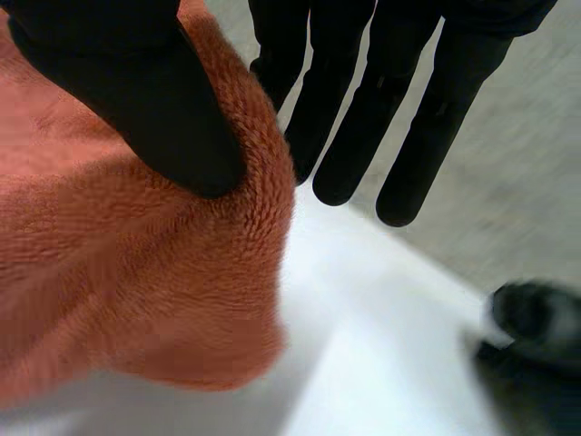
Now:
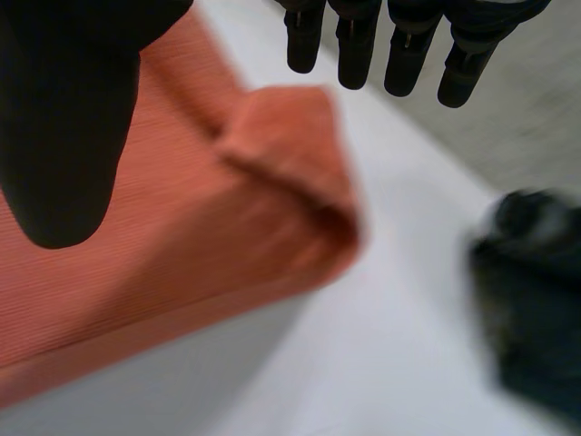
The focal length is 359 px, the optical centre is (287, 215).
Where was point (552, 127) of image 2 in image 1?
[509, 218]
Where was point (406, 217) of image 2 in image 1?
[400, 325]
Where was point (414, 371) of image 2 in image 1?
out of view
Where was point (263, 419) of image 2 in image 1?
out of view
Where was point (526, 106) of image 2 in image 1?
[481, 201]
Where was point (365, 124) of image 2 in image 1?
[335, 228]
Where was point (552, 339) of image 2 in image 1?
out of view
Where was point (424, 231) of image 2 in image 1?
[422, 338]
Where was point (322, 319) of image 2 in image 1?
out of view
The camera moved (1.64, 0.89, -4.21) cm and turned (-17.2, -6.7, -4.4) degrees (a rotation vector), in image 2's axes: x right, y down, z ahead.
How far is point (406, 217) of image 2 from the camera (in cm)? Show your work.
Same point in image 1: (400, 325)
Lens distortion: small
Without the rotation = (400, 325) rotated by (17.2, 6.7, 4.4) degrees = (437, 226)
Disparity in x = 437 - 406 = 31 px
Pixels from centre = 437 - 287 = 150 px
Depth = (focal length × move right - pixels from centre × move ahead) / disparity = (359 × 1.64 - 150 × (-4.21)) / 31 = (588.76 - (-631.5)) / 31 = 1220.26 / 31 = 39.4 cm
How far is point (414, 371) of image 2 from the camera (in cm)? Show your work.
Same point in image 1: out of view, so can't triangulate
Estimated depth ≈ 25.4 cm
